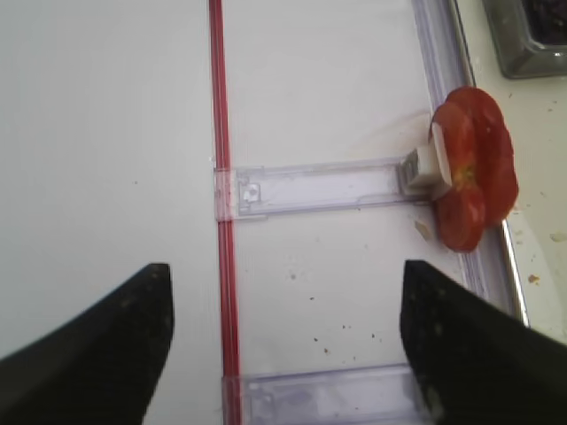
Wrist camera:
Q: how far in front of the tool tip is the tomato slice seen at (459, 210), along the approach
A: 0.134 m
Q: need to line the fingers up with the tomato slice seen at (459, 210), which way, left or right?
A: right
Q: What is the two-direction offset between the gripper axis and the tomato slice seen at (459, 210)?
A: 0.104 m to the right and 0.035 m down
